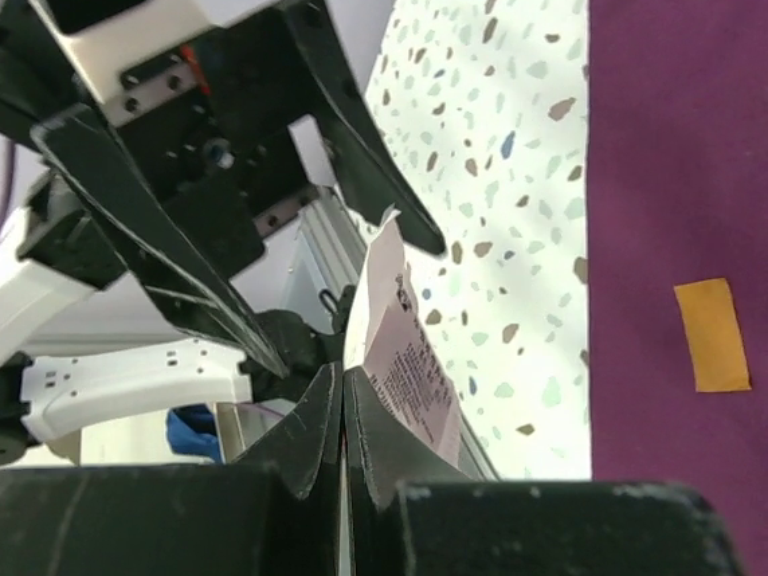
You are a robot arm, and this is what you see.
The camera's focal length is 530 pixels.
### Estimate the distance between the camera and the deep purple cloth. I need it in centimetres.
28.2 centimeters

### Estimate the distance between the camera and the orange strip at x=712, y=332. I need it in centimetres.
26.5 centimeters

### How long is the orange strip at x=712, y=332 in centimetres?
5.6 centimeters

